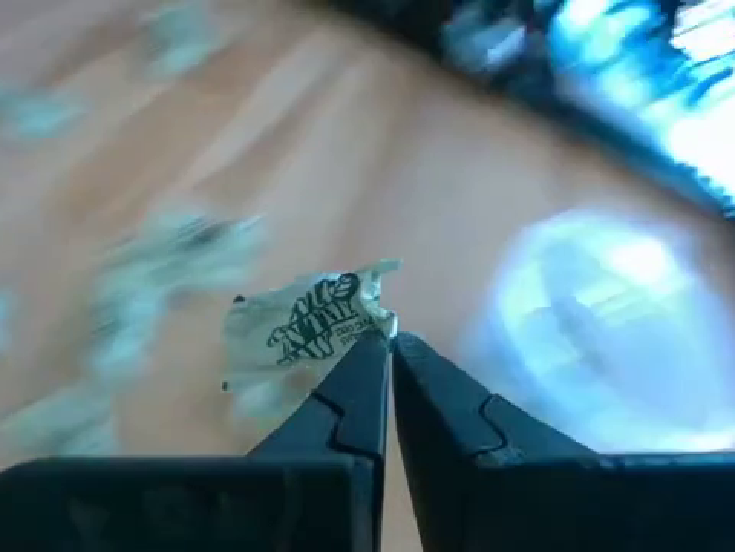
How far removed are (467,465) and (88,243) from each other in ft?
0.713

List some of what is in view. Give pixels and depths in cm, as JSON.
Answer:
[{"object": "sachet", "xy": [374, 318], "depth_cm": 15.5}]

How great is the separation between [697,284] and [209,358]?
0.399m

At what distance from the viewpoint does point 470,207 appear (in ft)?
1.173

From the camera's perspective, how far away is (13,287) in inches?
7.77

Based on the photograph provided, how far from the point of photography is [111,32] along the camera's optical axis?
0.320 m

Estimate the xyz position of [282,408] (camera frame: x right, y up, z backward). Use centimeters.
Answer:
(-3.5, -5.5, -20.7)

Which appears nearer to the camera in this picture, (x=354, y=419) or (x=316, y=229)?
(x=354, y=419)

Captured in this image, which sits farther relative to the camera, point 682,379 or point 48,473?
point 682,379

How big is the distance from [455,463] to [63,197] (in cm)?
23.7

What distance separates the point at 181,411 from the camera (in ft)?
0.641

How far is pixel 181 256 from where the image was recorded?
9.24 inches

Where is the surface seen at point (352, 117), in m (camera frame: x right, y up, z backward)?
(-0.011, 0.117, -0.369)

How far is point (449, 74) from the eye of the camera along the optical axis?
0.481 meters

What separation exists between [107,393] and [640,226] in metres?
0.433

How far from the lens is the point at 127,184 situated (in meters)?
0.251

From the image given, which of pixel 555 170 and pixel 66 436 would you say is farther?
pixel 555 170

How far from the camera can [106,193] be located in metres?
0.242
